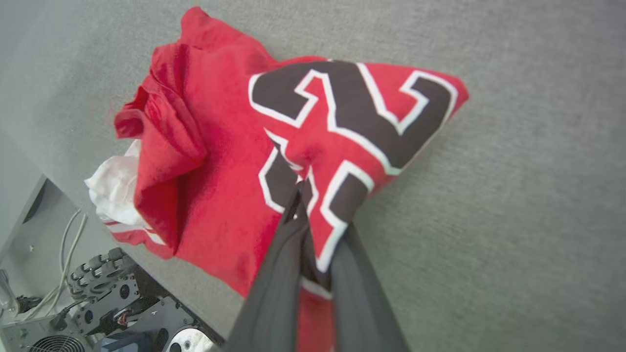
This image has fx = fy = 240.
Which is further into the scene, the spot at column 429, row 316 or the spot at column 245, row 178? The spot at column 245, row 178.
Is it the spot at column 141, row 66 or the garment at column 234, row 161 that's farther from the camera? The farther one is the spot at column 141, row 66.
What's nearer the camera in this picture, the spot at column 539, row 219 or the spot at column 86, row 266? The spot at column 539, row 219, by the look of it.
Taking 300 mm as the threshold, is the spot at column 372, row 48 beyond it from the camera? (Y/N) N
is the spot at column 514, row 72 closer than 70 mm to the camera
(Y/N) N
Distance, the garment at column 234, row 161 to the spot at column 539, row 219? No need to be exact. Looks like 181 mm.
